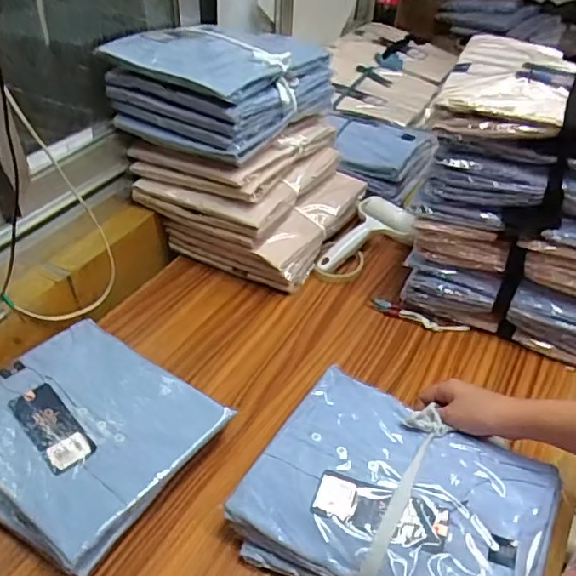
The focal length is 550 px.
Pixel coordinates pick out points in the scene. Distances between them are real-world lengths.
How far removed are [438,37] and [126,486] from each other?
1.649 m

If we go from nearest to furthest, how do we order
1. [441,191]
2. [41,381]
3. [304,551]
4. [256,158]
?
[304,551]
[41,381]
[441,191]
[256,158]

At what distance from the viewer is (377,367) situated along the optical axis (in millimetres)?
703

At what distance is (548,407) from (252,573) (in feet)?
1.043

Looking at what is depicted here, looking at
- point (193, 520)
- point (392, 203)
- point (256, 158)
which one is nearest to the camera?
point (193, 520)

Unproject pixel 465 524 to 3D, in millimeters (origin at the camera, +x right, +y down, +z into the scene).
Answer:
(159, 211, 469)

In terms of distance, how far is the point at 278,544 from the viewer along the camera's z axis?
0.466 metres

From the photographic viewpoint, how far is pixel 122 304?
30.39 inches

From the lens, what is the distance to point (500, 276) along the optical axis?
2.277 ft

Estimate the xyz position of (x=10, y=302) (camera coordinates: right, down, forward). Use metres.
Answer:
(-0.313, 0.018, 0.624)

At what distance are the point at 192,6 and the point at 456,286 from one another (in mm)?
577

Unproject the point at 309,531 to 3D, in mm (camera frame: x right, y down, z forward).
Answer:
(19, 216, 466)

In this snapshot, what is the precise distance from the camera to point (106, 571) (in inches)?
18.66

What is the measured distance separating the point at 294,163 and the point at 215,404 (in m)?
0.412

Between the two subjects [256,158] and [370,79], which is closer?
[256,158]

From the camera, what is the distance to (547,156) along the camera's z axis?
59.8 centimetres

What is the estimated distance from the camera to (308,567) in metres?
0.454

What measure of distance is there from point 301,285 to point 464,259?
22.8 centimetres

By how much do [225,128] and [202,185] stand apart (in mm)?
96

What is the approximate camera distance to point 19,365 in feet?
2.073

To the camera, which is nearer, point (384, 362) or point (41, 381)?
point (41, 381)

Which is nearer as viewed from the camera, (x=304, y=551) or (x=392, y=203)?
(x=304, y=551)

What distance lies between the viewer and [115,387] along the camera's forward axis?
1.954 feet
